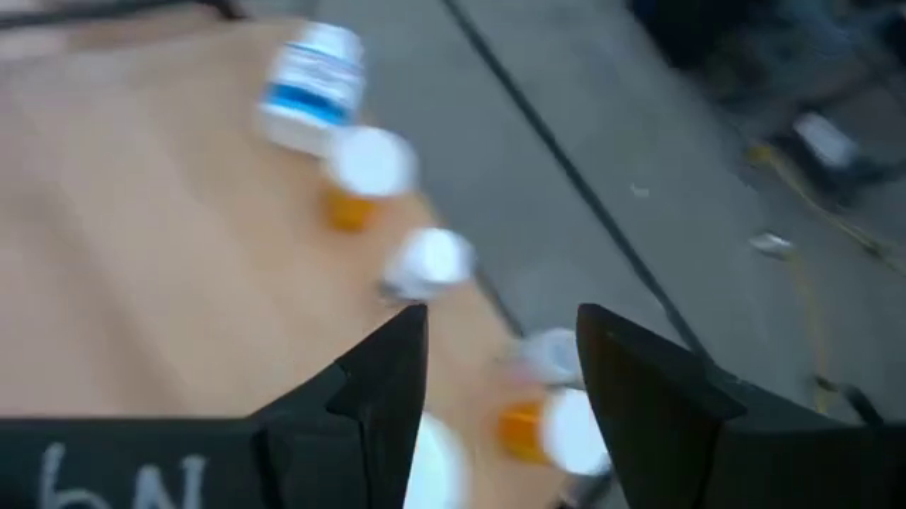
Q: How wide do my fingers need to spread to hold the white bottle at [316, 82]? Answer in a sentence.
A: A grasp on the white bottle at [316, 82] requires a jaw opening of about 0.064 m.
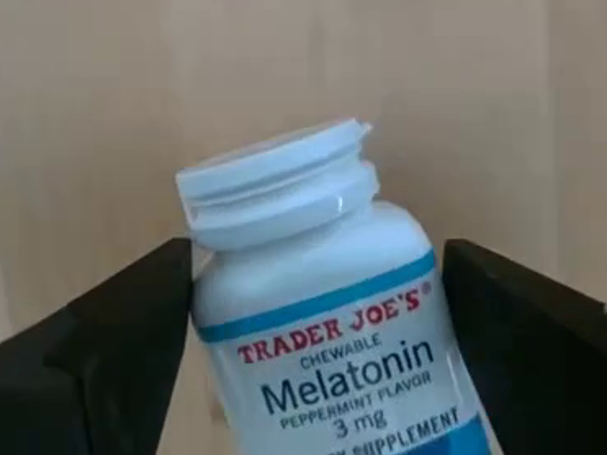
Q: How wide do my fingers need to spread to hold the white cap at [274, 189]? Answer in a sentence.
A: A grasp on the white cap at [274, 189] requires a jaw opening of about 0.016 m.
